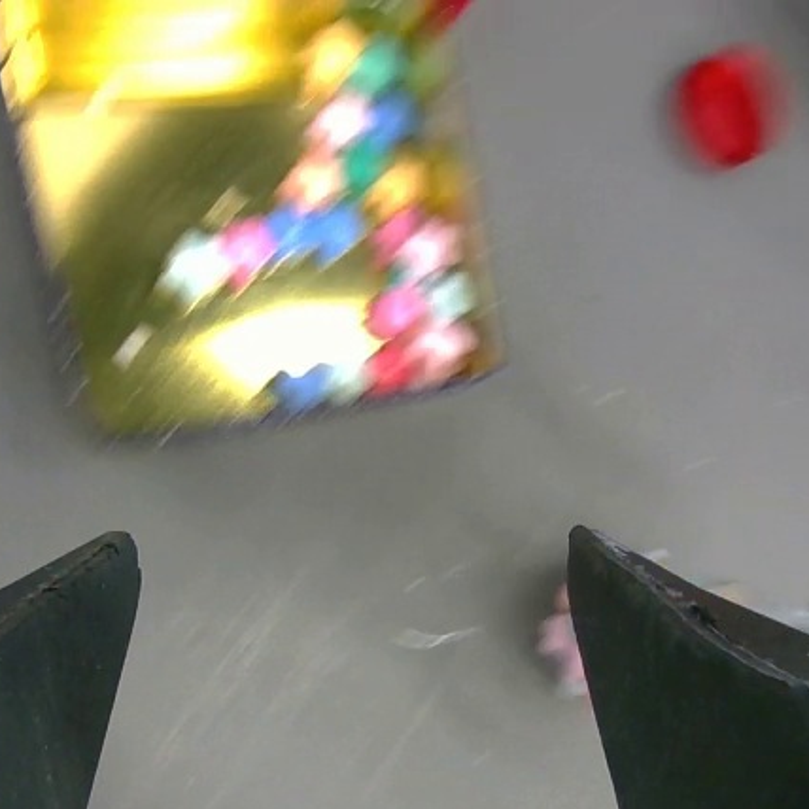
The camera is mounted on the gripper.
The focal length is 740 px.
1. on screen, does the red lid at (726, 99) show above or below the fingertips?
above
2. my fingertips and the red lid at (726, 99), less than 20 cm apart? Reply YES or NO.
NO
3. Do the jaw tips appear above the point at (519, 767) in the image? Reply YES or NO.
YES
